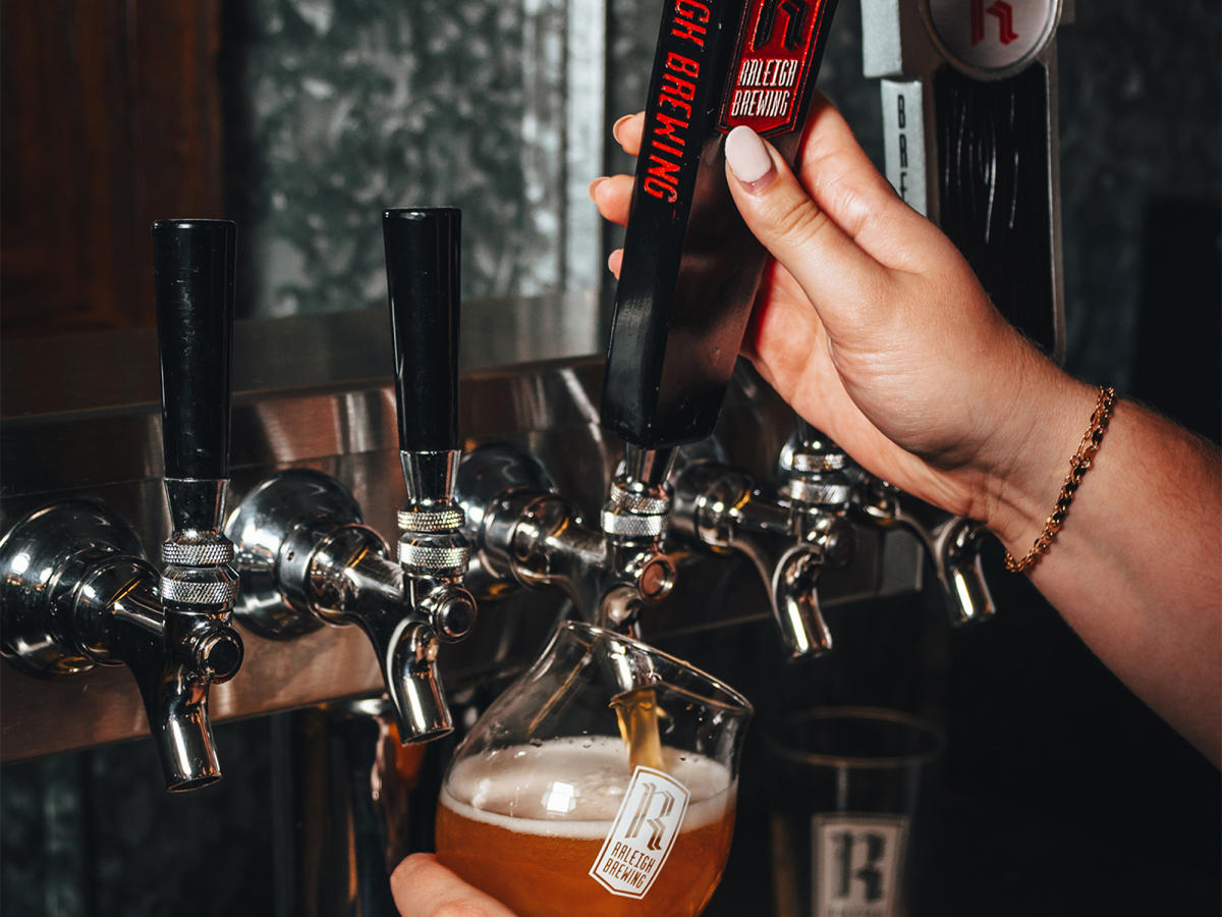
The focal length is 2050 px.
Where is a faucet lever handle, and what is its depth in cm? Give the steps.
Pixel: (195, 342)
Endpoints: (195, 220), (197, 477)
Apparent size = √((197 - 195)² + (477 - 220)²) = 257 px
Actual size ≈ 7.0 cm
Depth = focal length × actual size / apparent size = 2050 × 7.0 / 257 = 55.8 cm
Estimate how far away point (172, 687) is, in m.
0.58
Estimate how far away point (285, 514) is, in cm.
66.5
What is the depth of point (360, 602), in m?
0.62
